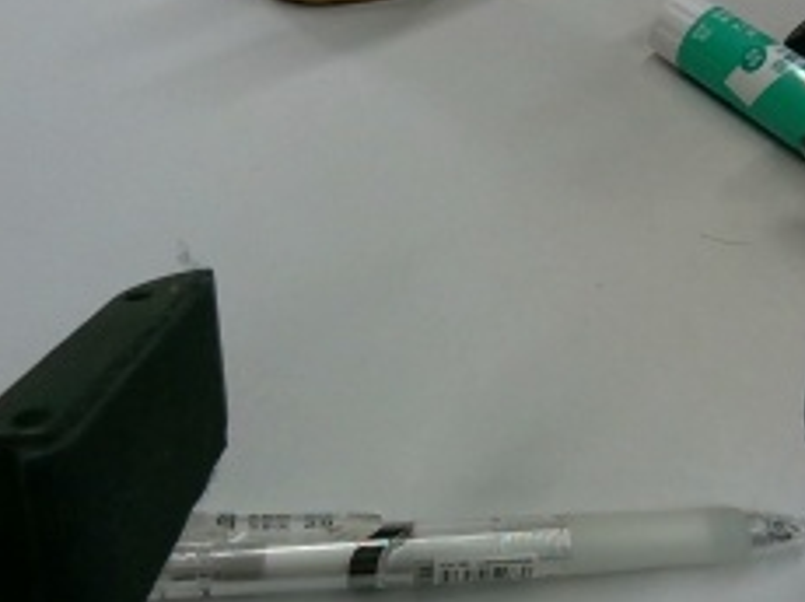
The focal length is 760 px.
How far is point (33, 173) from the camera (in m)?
0.21
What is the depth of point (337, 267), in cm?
20.1
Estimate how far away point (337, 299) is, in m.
0.19
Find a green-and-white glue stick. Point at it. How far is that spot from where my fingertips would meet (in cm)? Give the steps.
Where the fingertips would meet: pixel (522, 306), depth: about 11.4 cm
Green-and-white glue stick: pixel (775, 89), depth: about 24.8 cm
Forward = object depth - fingertip depth = 24.8 - 11.4 = 13.4 cm
Right of the fingertips: about 9.4 cm
Down from the fingertips: about -6.2 cm
Total distance = sqrt(forward^2 + right^2 + down^2) = sqrt(13.4^2 + 9.4^2 + (-6.2)^2) = 17.5 cm
